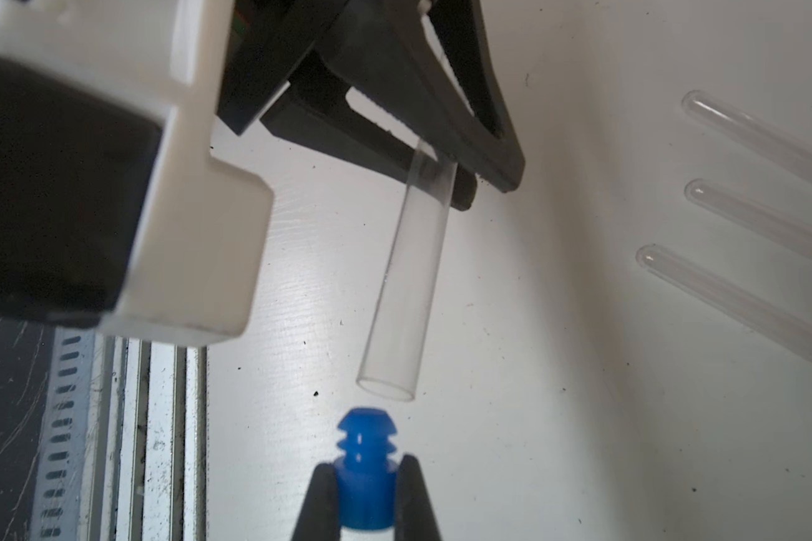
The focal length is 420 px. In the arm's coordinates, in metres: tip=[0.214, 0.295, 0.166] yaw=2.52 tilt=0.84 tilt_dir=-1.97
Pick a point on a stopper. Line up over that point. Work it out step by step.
Stopper: pixel (364, 467)
Spot straight below the gripper: (355, 488)
Offset right in the image ~ 0.004 m
Offset up in the image ~ 0.005 m
Image right, in the arm's axes = (cos(yaw), sin(yaw)) = (cos(2.52), sin(2.52)) = (-0.813, 0.582)
Image up, in the arm's axes = (-sin(yaw), cos(yaw)) = (-0.582, -0.813)
Move = offset right * image right + offset up * image up = 0.004 * (-0.813, 0.582) + 0.005 * (-0.582, -0.813) = (-0.006, -0.002) m
Goal = tip + move = (0.214, 0.295) + (-0.006, -0.002) = (0.208, 0.293) m
Length of the move = sqrt((-0.006)**2 + (-0.002)**2) = 0.006 m
Lined up to begin with (within 0.02 m)? 0.006 < 0.02, so yes
